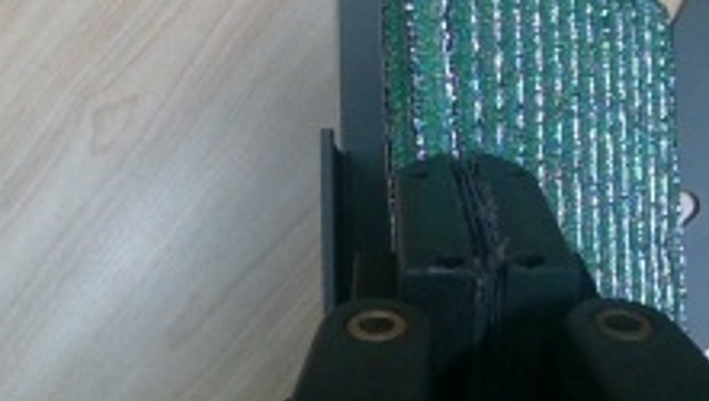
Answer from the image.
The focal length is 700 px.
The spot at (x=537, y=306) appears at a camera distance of 8 centimetres.
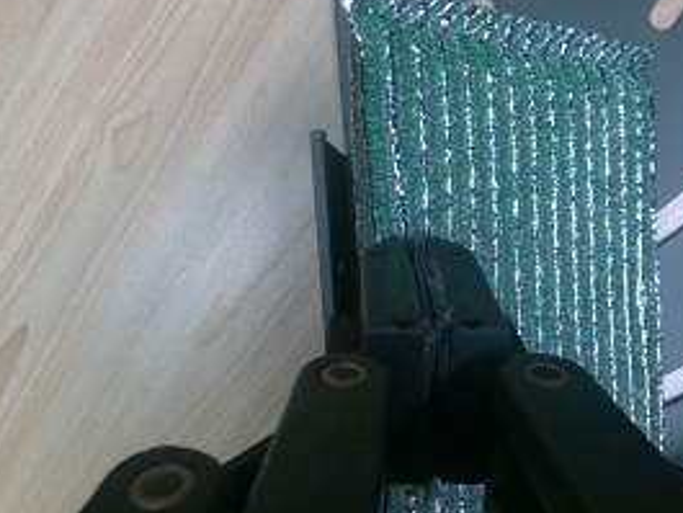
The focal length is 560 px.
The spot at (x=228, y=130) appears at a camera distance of 18 centimetres.
